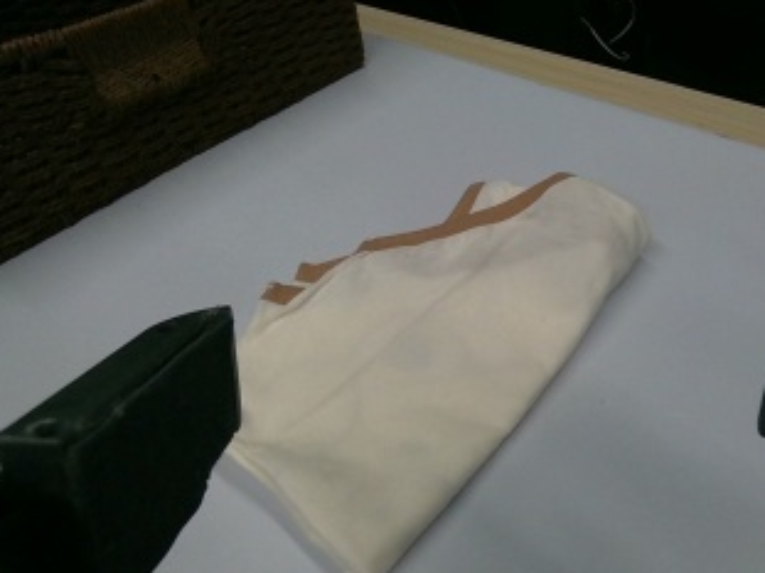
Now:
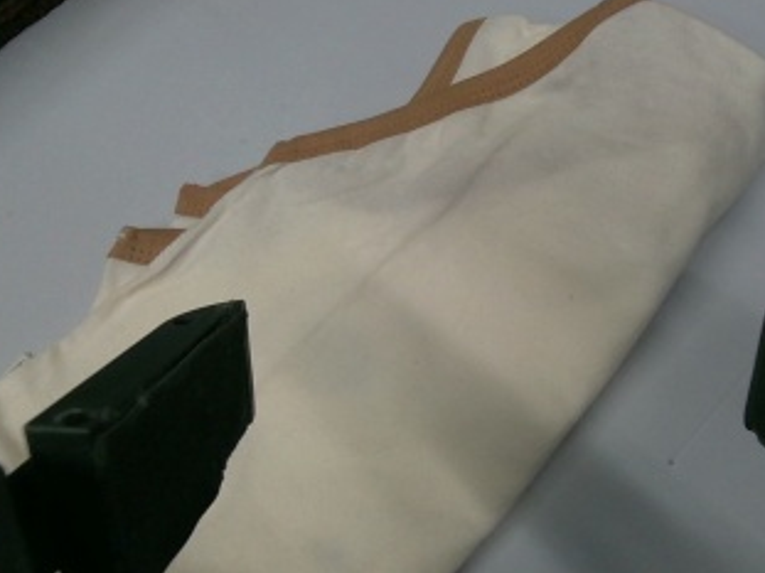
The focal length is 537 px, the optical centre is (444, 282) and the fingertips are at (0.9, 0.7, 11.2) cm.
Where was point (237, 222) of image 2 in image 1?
[342, 282]
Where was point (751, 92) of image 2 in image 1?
[628, 221]
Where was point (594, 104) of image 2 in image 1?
[549, 224]
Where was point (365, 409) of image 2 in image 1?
[430, 376]
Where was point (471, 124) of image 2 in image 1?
[482, 233]
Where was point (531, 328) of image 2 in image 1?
[522, 333]
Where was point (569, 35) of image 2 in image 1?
[534, 192]
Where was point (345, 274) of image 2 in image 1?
[413, 309]
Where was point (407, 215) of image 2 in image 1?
[448, 279]
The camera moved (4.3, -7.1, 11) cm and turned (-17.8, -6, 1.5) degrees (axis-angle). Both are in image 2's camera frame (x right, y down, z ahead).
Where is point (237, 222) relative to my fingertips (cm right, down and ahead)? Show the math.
Same point in image 1: (342, 282)
Lens distortion: small
With the camera's turn undone = (342, 282) rotated by (17.8, 6, -1.5) degrees = (394, 113)
Shift in x = 394 - 237 = 157 px
Pixels from centre = 394 - 444 = -50 px
Depth = (focal length · move right - pixels from centre · move ahead) / shift = (537 · 4.3 - (-50) · 11) / 157 = (2309.1 - (-550)) / 157 = 2859.1 / 157 = 18.2 cm
Right of the camera = (x - centre x) · depth / focal length = (237 - 444) · 18.2 / 537 = -7.0 cm
Down from the camera = (y - centre y) · depth / focal length = (222 - 282) · 18.2 / 537 = -2.0 cm
Offset = (right, down, depth) - fingertips = (-7.0, -2.0, 18.2) - (0.9, 0.7, 11.2) = (-7.9, -2.7, 7.0) cm
If I closed now, would that point be between the fingertips? no
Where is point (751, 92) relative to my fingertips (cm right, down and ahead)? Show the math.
Same point in image 1: (628, 221)
Lens distortion: small
With the camera's turn undone = (628, 221) rotated by (17.8, 6, -1.5) degrees = (711, 26)
Shift in y = 26 - 92 = -66 px
Pixels from centre = 26 - 282 = -256 px
Depth = (focal length · move down - pixels from centre · move ahead) / shift = (537 · (-7.1) - (-256) · 11) / (-66) = (-3812.7 - (-2816)) / (-66) = -996.7 / (-66) = 15.1 cm
Right of the camera ≈ 8.8 cm
Down from the camera ≈ -5.4 cm
Offset = (right, down, depth) - fingertips = (8.8, -5.4, 15.1) - (0.9, 0.7, 11.2) = (7.9, -6.1, 3.9) cm
If I closed now, would that point be between the fingertips? no
